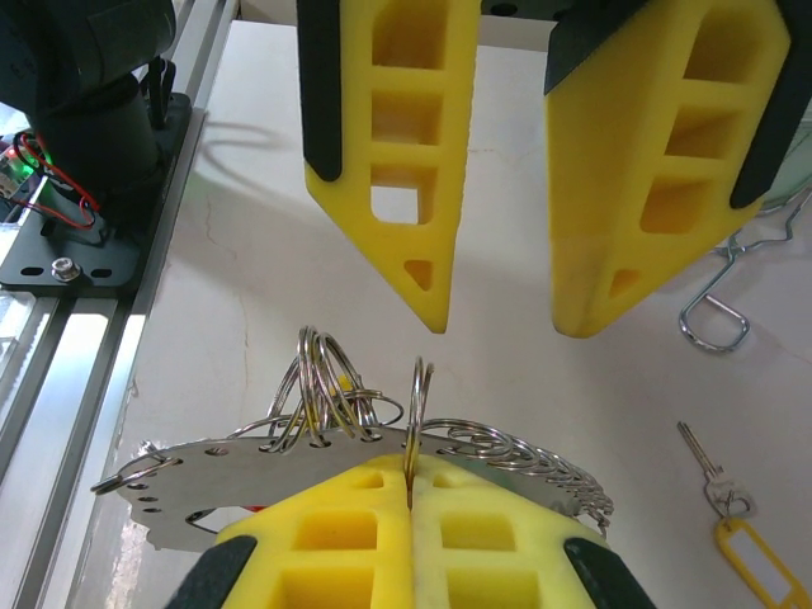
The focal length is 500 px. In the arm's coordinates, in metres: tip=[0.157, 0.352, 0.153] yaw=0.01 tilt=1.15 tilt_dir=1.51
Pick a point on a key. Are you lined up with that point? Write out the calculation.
Key: at (731, 500)
Where the gripper would land if lowered vertically: (354, 600)
Gap right in the image: about 0.188 m
Gap up in the image: about 0.048 m
Image right, in the arm's axes = (cos(yaw), sin(yaw)) = (cos(0.01), sin(0.01)) = (1.000, 0.010)
Image up, in the arm's axes = (-sin(yaw), cos(yaw)) = (-0.010, 1.000)
Move = gap right * image right + gap up * image up = 0.188 * (1.000, 0.010) + 0.048 * (-0.010, 1.000) = (0.188, 0.050) m
Target = tip + move = (0.157, 0.352) + (0.188, 0.050) = (0.345, 0.402) m
Length of the move = sqrt(0.188^2 + 0.050^2) = 0.195 m
Lined up (within 0.02 m)? 0.195 >= 0.02, so no
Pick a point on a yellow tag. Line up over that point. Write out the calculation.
Yellow tag: at (756, 563)
Where the gripper would land if lowered vertically: (354, 600)
Gap right in the image: about 0.188 m
Gap up in the image: about 0.019 m
Image right, in the arm's axes = (cos(yaw), sin(yaw)) = (cos(0.01), sin(0.01)) = (1.000, 0.010)
Image up, in the arm's axes = (-sin(yaw), cos(yaw)) = (-0.010, 1.000)
Move = gap right * image right + gap up * image up = 0.188 * (1.000, 0.010) + 0.019 * (-0.010, 1.000) = (0.188, 0.021) m
Target = tip + move = (0.157, 0.352) + (0.188, 0.021) = (0.345, 0.373) m
Length of the move = sqrt(0.188^2 + 0.021^2) = 0.189 m
Lined up before the move (within 0.02 m)? 0.189 >= 0.02, so no
